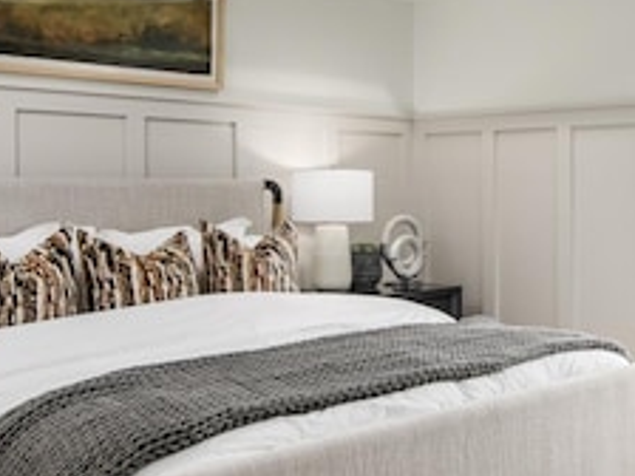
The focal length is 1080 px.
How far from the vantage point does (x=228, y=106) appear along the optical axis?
517 centimetres

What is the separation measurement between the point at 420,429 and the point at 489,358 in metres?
0.56

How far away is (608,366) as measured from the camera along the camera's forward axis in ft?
11.2

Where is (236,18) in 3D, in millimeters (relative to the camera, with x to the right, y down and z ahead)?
(-367, -1024, 5238)

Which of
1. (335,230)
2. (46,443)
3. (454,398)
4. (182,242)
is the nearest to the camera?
(46,443)

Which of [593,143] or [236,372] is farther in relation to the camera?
[593,143]

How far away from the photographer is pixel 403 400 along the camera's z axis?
2.82 m

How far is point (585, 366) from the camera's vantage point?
3.37 meters

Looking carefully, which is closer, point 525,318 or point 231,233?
point 231,233

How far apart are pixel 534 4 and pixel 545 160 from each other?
0.79 m

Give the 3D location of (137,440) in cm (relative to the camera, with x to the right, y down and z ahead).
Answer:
(-38, 43, 229)

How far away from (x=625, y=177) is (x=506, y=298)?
3.17 feet

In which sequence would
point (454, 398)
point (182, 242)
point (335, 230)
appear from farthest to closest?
point (335, 230) > point (182, 242) > point (454, 398)

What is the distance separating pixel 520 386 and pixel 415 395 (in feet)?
1.45

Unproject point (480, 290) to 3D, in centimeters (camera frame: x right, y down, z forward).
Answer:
(90, 29, 584)

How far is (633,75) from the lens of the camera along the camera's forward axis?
5.14 meters

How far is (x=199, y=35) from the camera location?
5028mm

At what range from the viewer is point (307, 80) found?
5557 millimetres

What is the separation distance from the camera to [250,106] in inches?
207

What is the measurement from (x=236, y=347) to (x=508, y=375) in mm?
841

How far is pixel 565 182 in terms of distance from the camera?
5424 mm

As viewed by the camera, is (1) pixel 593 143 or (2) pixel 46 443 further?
(1) pixel 593 143

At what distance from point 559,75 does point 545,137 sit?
1.04 feet
